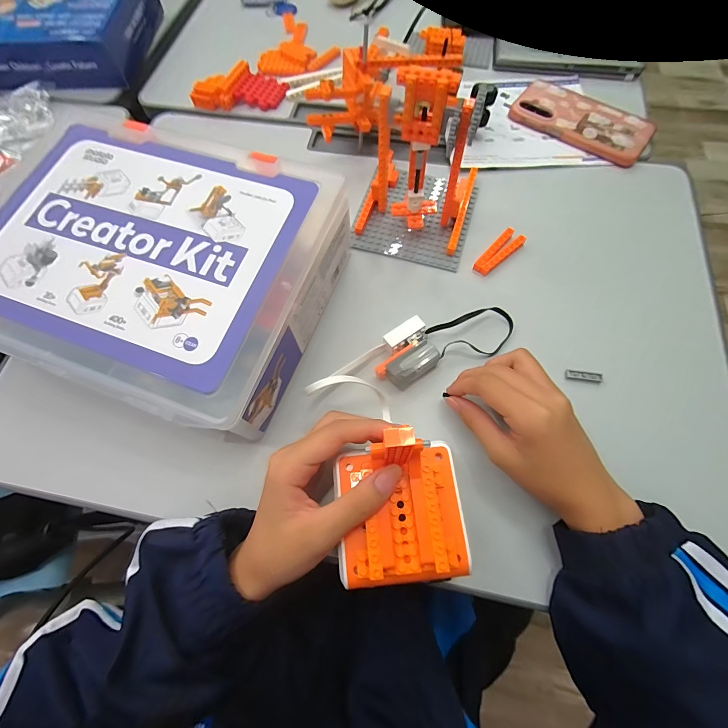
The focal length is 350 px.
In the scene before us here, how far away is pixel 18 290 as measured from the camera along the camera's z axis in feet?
0.88

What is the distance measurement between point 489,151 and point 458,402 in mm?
337

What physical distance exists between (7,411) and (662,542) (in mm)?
551

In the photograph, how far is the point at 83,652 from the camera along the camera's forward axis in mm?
261

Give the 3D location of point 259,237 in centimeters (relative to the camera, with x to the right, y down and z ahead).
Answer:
(-8.4, -10.1, 27.8)

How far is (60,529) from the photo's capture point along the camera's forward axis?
0.48 m

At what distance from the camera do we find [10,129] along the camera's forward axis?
17.52 inches

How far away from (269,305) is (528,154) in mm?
390

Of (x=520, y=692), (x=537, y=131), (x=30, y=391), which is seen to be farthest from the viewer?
(x=520, y=692)

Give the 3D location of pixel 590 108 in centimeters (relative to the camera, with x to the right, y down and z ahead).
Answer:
(29.0, -32.7, 44.3)

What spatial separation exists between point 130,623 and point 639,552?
0.36m

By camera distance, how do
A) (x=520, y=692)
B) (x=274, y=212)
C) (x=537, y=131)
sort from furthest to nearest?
1. (x=520, y=692)
2. (x=537, y=131)
3. (x=274, y=212)

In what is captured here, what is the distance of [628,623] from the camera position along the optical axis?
221 mm

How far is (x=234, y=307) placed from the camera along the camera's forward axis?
258 mm

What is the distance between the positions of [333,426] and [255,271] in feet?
0.45

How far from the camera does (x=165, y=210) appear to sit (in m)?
0.29

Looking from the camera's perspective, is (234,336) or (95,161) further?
(95,161)

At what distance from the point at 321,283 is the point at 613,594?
12.59 inches

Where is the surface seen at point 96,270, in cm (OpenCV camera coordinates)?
(-20.7, -7.3, 26.8)

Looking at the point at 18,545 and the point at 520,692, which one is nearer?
the point at 18,545

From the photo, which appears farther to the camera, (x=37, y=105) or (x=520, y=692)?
(x=520, y=692)

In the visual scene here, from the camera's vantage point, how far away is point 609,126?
431 millimetres

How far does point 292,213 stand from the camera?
286mm
